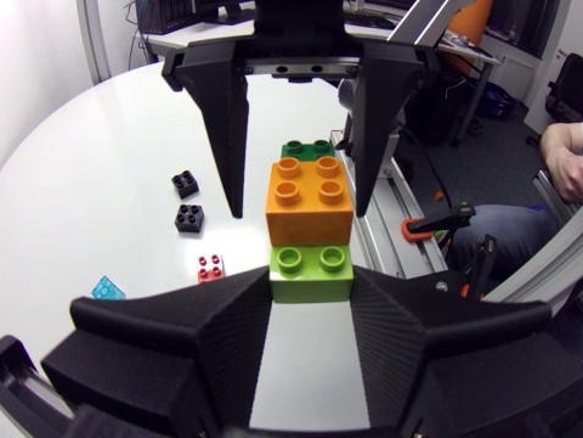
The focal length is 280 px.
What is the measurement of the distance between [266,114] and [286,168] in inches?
17.83

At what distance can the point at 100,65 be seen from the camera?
63.2 centimetres

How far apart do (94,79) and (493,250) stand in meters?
1.10

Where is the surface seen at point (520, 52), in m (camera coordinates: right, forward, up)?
(2.439, 1.764, 1.729)

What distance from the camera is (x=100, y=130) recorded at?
19.49 inches

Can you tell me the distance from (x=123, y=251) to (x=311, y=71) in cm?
33.1

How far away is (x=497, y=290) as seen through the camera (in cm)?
14.4

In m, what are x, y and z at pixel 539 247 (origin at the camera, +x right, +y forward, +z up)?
(0.627, 0.487, -0.090)

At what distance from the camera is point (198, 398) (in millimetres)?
40

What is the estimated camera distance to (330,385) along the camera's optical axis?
0.24m

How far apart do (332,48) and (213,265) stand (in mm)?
264

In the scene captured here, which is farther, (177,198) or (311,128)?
(311,128)

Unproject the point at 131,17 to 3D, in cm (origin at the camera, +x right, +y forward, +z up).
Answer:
(-88.1, 98.9, 103.3)

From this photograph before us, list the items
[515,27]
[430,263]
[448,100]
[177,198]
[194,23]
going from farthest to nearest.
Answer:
1. [515,27]
2. [448,100]
3. [194,23]
4. [177,198]
5. [430,263]

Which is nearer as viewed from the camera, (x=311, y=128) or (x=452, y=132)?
(x=311, y=128)

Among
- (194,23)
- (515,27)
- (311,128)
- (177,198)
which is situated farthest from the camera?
(515,27)

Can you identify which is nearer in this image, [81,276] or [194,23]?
[81,276]

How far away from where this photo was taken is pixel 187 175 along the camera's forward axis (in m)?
0.39

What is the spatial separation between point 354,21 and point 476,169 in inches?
47.19

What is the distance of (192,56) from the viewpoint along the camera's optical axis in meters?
0.12

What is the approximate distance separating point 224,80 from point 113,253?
318 millimetres

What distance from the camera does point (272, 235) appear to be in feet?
0.36

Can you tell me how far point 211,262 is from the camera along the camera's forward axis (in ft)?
1.04
